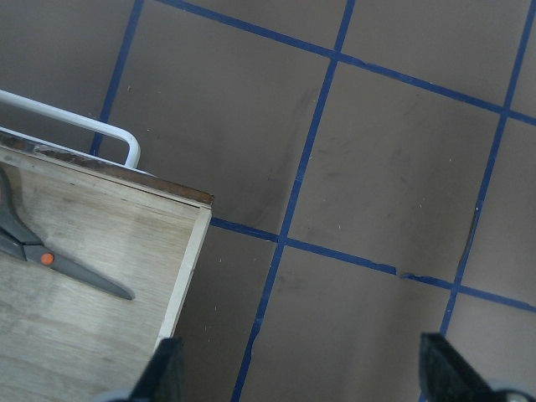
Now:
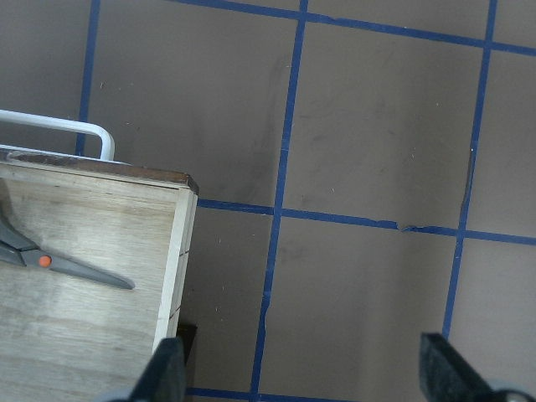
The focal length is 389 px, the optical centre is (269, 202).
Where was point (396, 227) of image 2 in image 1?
[395, 272]
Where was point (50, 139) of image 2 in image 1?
[67, 133]
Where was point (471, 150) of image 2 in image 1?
[475, 209]
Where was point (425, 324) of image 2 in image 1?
[409, 373]
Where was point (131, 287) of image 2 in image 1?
[131, 298]
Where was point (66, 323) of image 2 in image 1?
[58, 326]
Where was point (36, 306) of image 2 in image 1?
[29, 303]
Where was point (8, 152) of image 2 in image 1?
[36, 144]
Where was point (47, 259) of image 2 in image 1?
[50, 257]
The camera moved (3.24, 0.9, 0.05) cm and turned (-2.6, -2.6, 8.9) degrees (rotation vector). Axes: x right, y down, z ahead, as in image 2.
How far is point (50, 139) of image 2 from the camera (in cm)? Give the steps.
Match in image 1: (67, 133)
Lens distortion: small
Without the rotation = (67, 133) rotated by (2.6, 2.6, -8.9) degrees = (78, 147)
Disparity in x = 78 - 50 = 28 px
Pixels from centre = 78 - 269 = -191 px
Depth = (focal length * move right - pixels from centre * move ahead) / disparity = (389 * 3.24 - (-191) * 0.05) / 28 = (1260.36 - (-9.55)) / 28 = 1269.91 / 28 = 45.4 cm
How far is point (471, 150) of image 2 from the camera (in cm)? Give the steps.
Match in image 1: (475, 209)
Lens distortion: small
Without the rotation = (475, 209) rotated by (2.6, 2.6, -8.9) degrees = (496, 157)
Disparity in x = 496 - 471 = 25 px
Pixels from centre = 496 - 269 = 227 px
Depth = (focal length * move right - pixels from centre * move ahead) / disparity = (389 * 3.24 - 227 * 0.05) / 25 = (1260.36 - 11.35) / 25 = 1249.01 / 25 = 50.0 cm
